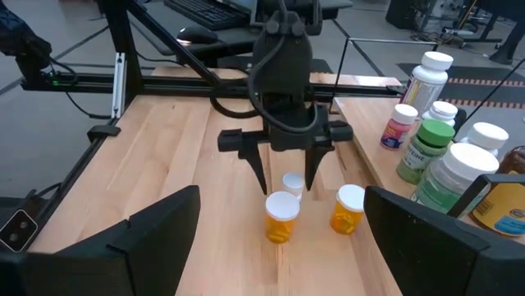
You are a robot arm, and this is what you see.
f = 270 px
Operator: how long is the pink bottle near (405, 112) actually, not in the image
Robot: approximately 84 mm
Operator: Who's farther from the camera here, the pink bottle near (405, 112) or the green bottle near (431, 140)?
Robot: the pink bottle
